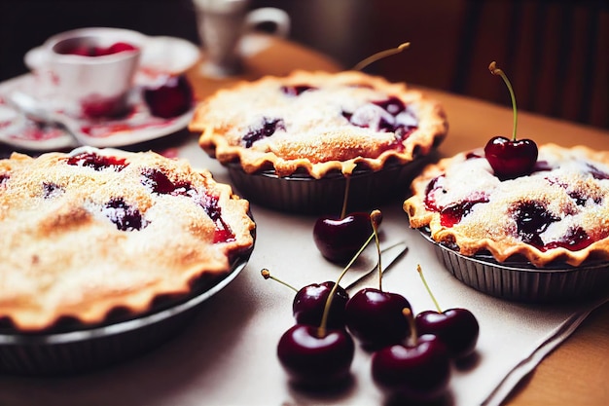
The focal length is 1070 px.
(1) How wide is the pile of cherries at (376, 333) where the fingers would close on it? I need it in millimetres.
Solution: 70 mm
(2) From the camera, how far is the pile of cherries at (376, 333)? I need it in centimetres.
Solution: 44.6 cm
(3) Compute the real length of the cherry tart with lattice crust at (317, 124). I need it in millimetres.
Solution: 135 mm
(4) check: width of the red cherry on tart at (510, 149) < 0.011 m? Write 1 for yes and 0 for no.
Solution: 0
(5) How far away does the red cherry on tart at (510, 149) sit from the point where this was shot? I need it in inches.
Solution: 20.0 in
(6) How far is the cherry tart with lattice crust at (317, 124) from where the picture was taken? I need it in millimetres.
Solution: 558 mm
